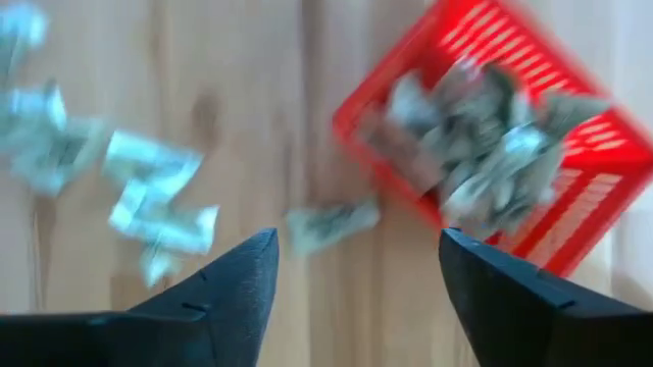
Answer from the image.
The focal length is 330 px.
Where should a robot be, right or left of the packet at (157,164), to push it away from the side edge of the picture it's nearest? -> left
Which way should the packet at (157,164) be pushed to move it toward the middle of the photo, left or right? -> right
